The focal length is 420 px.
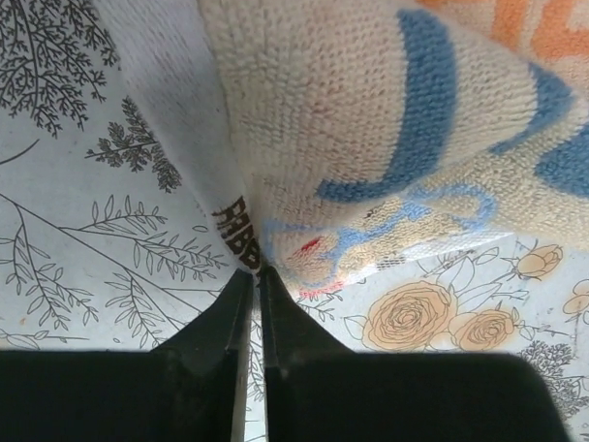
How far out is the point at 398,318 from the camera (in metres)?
0.177

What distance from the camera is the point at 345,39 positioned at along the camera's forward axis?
87 millimetres

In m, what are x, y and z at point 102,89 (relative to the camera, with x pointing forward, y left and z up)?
(0.109, 0.052, 0.036)

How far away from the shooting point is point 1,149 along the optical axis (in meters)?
0.111

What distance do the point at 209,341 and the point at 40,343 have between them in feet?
0.343

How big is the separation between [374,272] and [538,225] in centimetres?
5.7

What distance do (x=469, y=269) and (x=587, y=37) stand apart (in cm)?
8.7

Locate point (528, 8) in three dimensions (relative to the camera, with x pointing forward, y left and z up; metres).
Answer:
(0.118, -0.064, 0.058)

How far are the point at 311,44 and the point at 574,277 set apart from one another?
16.4cm

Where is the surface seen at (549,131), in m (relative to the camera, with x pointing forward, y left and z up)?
(0.100, -0.059, 0.021)

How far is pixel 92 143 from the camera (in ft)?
0.379

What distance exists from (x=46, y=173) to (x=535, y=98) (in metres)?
0.128

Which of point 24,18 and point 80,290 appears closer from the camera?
point 24,18

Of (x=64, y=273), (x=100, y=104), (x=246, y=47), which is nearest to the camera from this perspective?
(x=246, y=47)

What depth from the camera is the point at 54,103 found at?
0.354ft

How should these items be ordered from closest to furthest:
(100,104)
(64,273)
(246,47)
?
(246,47) < (100,104) < (64,273)

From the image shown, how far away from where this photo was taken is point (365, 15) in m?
0.087

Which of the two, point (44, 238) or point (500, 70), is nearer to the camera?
point (500, 70)

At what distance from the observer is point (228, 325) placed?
91 millimetres

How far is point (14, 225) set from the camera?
12.3 cm

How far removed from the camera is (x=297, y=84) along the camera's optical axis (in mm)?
91

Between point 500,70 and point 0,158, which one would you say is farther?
point 0,158

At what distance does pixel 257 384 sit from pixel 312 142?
0.122 meters
